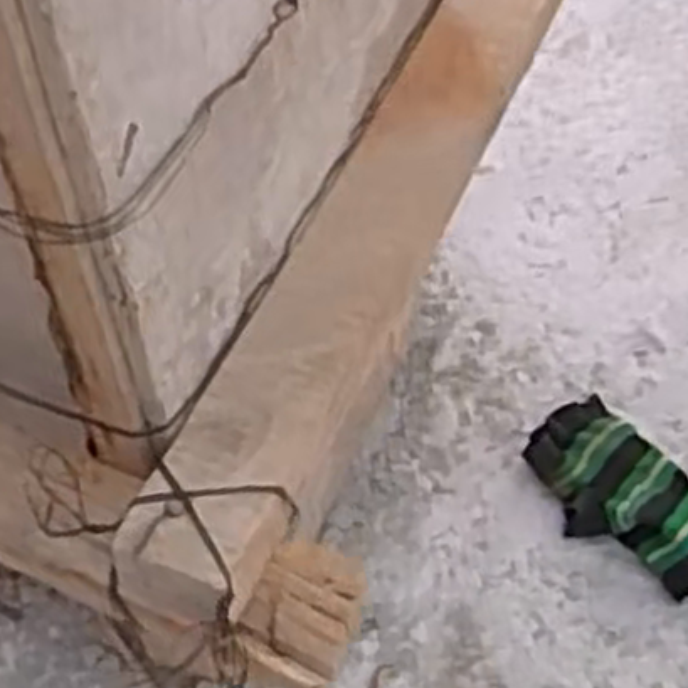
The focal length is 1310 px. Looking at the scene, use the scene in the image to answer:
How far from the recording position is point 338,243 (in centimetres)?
65.1

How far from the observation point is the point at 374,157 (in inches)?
27.17

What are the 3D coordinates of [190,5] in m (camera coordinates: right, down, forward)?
(-0.053, -0.117, 0.468)

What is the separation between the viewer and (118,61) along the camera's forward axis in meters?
0.435

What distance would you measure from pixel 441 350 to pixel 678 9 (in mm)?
447

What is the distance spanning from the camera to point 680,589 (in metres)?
0.856

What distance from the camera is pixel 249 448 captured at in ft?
1.863

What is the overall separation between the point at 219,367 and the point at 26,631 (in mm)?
358

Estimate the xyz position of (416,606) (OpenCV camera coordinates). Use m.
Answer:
(0.048, 0.175, 0.860)

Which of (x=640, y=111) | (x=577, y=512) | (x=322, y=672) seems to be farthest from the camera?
(x=640, y=111)

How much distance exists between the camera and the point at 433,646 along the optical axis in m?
0.844

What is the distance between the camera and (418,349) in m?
0.992

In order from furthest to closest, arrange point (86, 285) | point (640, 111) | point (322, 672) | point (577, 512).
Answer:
point (640, 111)
point (577, 512)
point (322, 672)
point (86, 285)

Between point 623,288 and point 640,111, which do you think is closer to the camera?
point 623,288

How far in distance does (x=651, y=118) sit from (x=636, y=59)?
7.4 centimetres

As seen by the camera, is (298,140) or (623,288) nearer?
(298,140)

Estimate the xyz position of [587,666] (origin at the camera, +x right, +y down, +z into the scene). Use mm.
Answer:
(159, 210, 833)

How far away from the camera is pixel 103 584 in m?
0.576

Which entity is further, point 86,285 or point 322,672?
point 322,672

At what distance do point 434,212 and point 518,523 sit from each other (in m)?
0.310

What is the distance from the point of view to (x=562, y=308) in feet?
3.307

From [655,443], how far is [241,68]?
501 mm

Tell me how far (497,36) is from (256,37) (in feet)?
0.840
